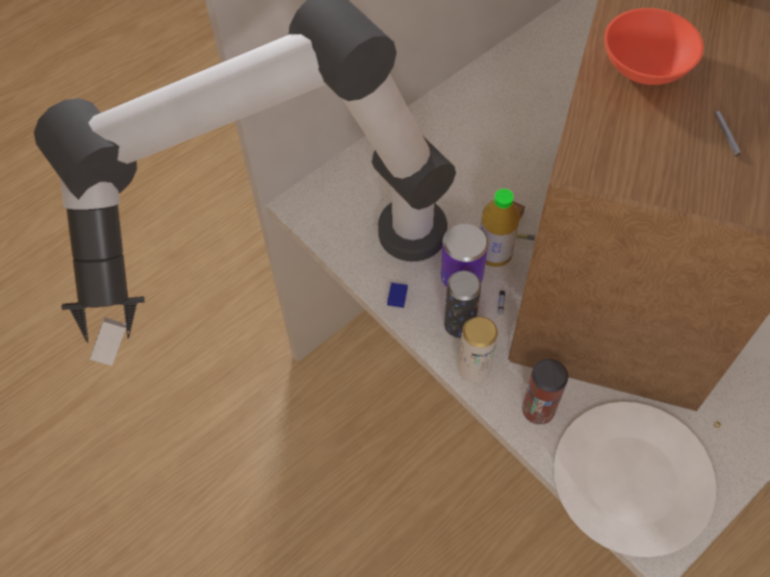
Q: The bottle located at <500, 227> or the block located at <108, 341>, farther from camera?
A: the bottle
Q: Give the 3D distance separating the block located at <108, 341> and the bottle located at <500, 227>.
A: 0.63 m
Q: depth of the can located at <477, 349>
A: 1.30 m
Q: which is nearer, the point at <411, 571> or the point at <454, 283>
A: the point at <454, 283>
Q: Quick one: depth of the point at <125, 335>?
A: 2.19 m
Q: Of the point at <635, 539> and the point at <705, 126>, which sits deeper in the scene?
A: the point at <635, 539>
